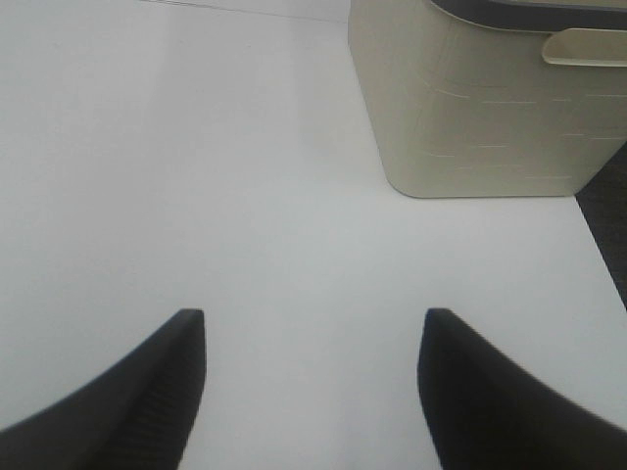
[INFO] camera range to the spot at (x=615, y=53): 14 in
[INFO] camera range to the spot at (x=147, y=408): 3 in
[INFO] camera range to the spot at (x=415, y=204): 19 in
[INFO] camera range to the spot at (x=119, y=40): 24 in
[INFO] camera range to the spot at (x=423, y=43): 15 in
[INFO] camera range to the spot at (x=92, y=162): 18 in
